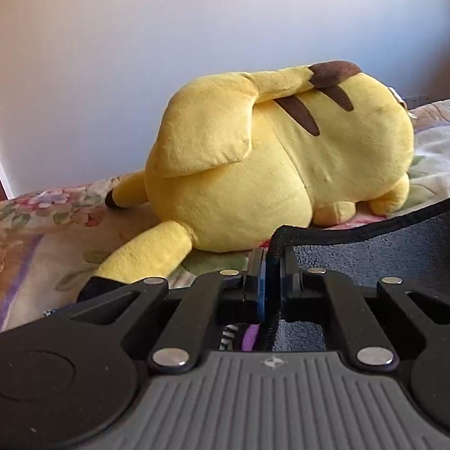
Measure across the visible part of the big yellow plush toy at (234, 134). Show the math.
Real size ≈ 22.1 cm
Endpoints: (218, 74), (265, 240)
Apparent size = √((265 - 218)² + (240 - 74)²) = 173 px
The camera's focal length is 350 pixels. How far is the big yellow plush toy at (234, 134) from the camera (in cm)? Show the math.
Distance = focal length × real size / apparent size = 350 × 22.1 / 173 = 44.7 cm
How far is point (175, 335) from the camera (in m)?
0.066
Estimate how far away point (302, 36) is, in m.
1.391
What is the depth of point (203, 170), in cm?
39.6
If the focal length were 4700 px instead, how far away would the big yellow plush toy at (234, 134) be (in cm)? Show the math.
Distance = focal length × real size / apparent size = 4700 × 22.1 / 173 = 600.4 cm
